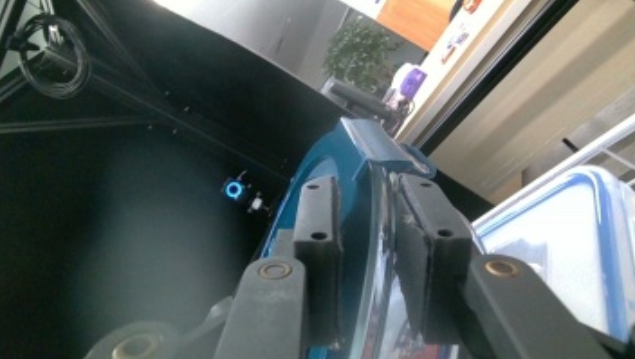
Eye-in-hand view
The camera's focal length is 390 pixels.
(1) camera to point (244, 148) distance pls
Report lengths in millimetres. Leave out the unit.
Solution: 1484
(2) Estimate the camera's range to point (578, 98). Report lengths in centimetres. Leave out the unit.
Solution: 124.2
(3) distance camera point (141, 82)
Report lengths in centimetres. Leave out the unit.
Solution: 146.4
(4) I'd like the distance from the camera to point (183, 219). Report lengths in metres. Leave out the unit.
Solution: 1.408
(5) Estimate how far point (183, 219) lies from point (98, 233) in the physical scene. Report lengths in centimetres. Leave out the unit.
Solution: 26.3
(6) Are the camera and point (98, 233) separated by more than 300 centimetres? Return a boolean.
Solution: False
